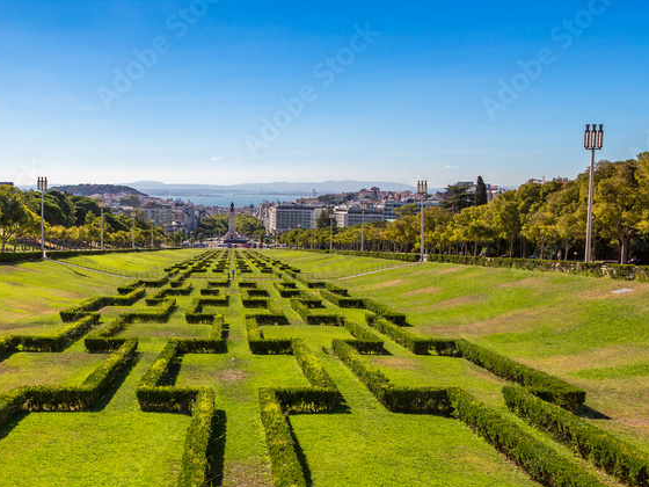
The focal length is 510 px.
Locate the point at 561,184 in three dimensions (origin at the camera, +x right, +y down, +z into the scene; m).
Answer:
(30.79, -7.44, 76.00)

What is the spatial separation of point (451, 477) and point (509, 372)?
30.2 ft

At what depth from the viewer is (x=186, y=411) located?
14.5m

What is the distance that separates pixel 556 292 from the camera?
33.5 meters

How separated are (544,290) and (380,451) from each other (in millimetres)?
25279

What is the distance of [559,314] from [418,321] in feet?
24.4

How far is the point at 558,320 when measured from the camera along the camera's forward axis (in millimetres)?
28732

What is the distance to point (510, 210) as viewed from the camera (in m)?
67.3

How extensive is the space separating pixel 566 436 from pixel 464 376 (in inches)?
252

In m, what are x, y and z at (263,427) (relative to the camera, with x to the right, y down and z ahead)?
(-1.66, 4.92, 13.16)

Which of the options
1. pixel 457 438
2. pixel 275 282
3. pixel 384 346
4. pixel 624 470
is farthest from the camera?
pixel 275 282

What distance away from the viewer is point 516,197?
75035 millimetres

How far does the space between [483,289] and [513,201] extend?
37.5 metres

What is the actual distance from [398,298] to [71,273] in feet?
108

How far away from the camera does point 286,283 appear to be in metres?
45.9

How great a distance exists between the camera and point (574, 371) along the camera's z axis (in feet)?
70.9

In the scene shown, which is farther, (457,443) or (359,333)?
(359,333)

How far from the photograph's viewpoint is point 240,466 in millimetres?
10964

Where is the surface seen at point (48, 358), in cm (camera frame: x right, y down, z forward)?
(-1136, 476, 1895)

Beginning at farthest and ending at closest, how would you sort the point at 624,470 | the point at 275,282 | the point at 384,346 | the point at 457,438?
the point at 275,282, the point at 384,346, the point at 457,438, the point at 624,470

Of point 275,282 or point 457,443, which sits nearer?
point 457,443

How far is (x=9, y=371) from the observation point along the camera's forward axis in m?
16.9

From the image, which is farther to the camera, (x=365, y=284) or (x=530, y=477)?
(x=365, y=284)
